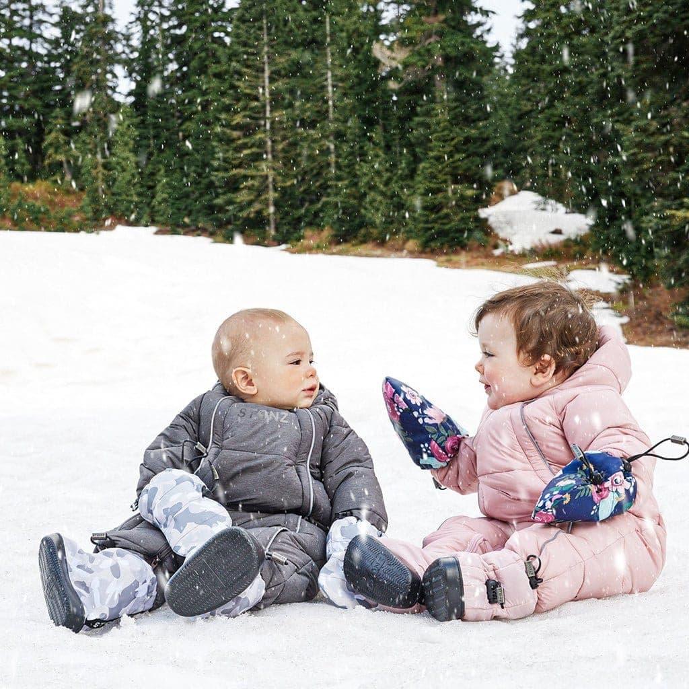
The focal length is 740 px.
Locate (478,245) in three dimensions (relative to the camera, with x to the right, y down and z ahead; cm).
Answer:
(348, -255, 1905)

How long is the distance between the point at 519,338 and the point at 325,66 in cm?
2416

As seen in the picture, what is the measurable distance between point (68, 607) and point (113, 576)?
18cm

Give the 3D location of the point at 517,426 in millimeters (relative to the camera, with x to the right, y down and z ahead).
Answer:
(602, 285, 2562)

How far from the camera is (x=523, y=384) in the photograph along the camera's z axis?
2650mm

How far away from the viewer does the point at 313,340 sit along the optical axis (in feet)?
31.0

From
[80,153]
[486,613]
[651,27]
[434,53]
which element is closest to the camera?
[486,613]

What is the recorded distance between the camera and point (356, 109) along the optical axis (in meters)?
23.4

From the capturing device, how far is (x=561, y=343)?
2645 mm

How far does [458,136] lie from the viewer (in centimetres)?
1919

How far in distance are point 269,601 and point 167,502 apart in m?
0.46

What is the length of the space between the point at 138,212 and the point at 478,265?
16696mm

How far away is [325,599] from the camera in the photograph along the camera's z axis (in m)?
2.43

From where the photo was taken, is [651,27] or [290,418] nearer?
[290,418]

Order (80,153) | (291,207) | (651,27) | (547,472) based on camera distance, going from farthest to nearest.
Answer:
1. (80,153)
2. (291,207)
3. (651,27)
4. (547,472)

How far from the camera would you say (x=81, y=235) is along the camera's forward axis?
63.8ft

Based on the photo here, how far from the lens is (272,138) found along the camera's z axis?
82.2 feet

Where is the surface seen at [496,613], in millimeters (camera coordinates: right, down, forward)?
(437, 775, 2119)

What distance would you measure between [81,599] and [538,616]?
1.32m

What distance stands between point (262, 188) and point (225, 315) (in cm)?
1545

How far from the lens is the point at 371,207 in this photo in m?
21.4

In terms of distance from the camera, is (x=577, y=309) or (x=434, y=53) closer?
(x=577, y=309)
